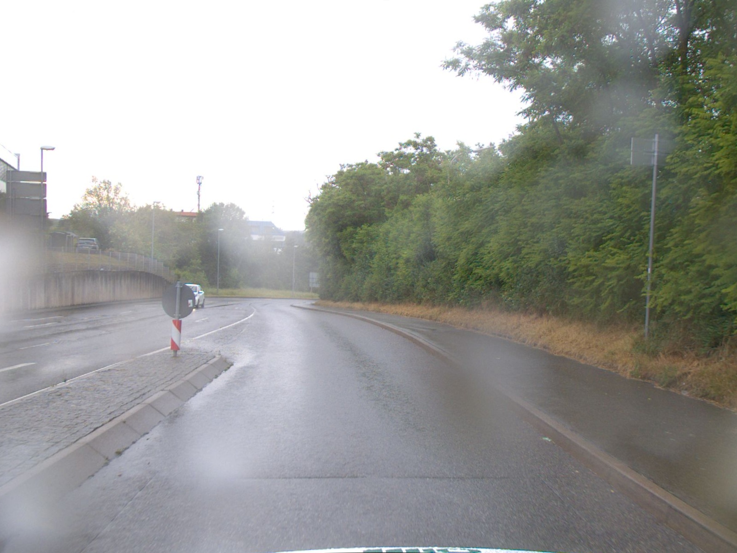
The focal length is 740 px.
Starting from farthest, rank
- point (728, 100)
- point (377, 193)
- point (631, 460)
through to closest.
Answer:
point (377, 193) > point (728, 100) > point (631, 460)

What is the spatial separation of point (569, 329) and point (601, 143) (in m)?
4.58

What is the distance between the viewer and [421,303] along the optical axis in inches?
1286

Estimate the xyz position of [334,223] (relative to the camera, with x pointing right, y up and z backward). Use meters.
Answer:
(-2.69, 4.00, -58.94)

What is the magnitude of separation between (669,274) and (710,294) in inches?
23.9

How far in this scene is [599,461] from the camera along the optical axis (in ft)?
20.5

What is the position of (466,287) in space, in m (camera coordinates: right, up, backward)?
(3.65, -0.38, -27.67)

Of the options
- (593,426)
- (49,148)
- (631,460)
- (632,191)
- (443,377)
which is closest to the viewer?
(631,460)

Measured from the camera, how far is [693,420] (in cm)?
756

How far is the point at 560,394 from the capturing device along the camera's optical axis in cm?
919

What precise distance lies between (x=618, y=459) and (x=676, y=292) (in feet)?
20.2

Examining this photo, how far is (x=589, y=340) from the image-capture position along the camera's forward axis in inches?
571

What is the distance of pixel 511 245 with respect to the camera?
22794mm

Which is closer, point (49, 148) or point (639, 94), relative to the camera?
point (639, 94)

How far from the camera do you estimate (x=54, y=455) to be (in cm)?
585

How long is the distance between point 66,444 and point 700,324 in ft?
29.3

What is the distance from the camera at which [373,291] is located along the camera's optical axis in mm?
47214

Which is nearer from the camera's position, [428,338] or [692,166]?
[692,166]

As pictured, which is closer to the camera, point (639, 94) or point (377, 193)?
point (639, 94)

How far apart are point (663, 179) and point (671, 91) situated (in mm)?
1779

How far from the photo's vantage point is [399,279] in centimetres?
4042

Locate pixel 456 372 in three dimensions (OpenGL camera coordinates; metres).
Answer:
(1.48, -1.53, -12.46)

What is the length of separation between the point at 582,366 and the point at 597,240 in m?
3.93
